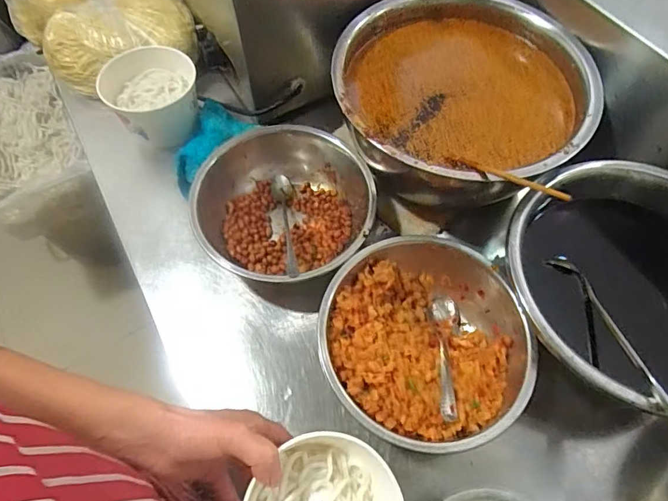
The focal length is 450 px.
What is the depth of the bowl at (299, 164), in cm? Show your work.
Edges: (188, 203), (376, 203)
Physical span ≈ 23.4 cm
Span in pixels = 376 - 188 = 188 px
Distance from the camera = focal length × physical span / span in pixels = 450 × 23.4 / 188 = 56.0 cm
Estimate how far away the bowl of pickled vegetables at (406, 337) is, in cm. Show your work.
Edges: (318, 347), (536, 347)
Physical span ≈ 23.3 cm
Span in pixels = 536 - 318 = 218 px
Distance from the camera = focal length × physical span / span in pixels = 450 × 23.3 / 218 = 48.1 cm
